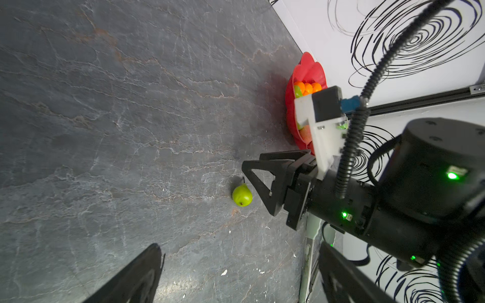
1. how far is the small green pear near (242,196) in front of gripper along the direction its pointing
5.7 in
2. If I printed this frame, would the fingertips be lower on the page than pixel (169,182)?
yes
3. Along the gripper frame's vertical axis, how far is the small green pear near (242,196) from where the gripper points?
down 3.3 in
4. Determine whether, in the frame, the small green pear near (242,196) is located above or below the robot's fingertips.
above
